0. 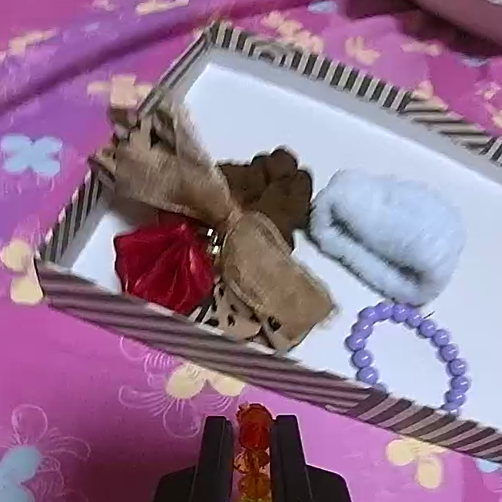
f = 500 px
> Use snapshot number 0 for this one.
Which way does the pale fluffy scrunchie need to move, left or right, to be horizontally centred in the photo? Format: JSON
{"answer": "left"}
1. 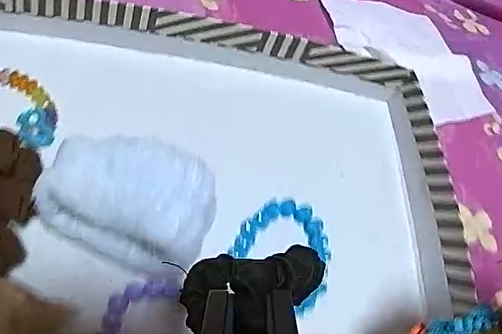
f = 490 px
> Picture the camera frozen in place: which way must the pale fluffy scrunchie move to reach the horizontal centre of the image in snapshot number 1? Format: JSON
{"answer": "right"}
